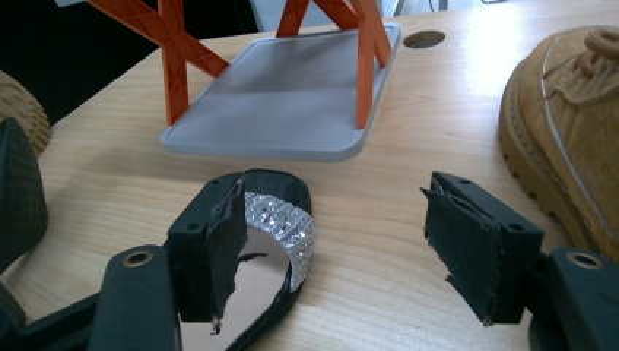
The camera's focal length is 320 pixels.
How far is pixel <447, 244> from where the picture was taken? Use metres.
Approx. 0.089 m.

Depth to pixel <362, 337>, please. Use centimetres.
Approx. 17.5 cm.

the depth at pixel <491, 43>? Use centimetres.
Approx. 34.9 cm.

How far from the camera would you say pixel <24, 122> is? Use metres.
Approx. 0.442 m.

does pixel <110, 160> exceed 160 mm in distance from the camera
Yes.

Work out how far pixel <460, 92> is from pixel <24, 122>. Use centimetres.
Approx. 56.2 cm.

